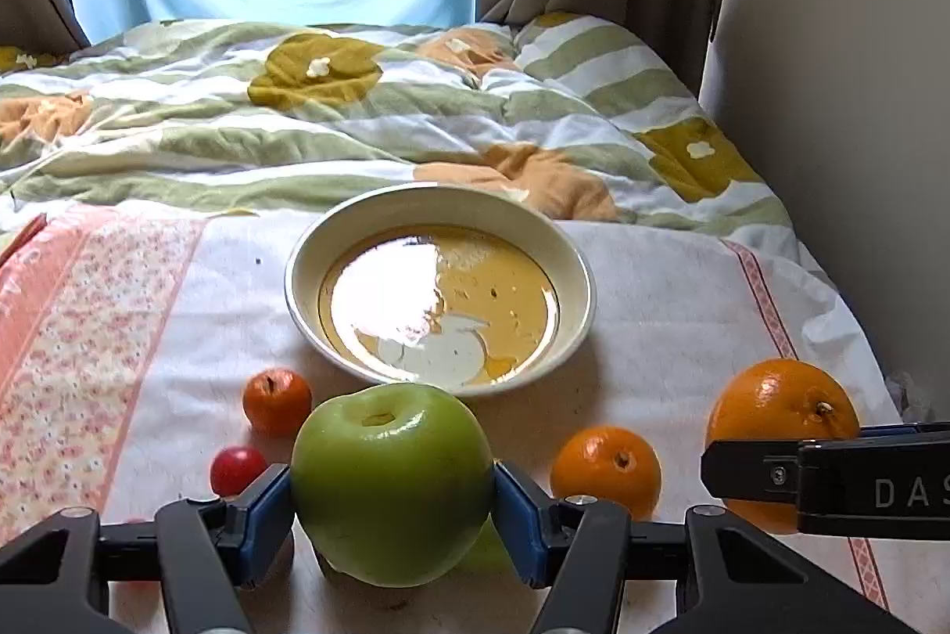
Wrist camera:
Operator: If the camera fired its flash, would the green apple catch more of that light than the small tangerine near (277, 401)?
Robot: yes
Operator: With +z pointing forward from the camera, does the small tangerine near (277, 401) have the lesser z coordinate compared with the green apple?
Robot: no
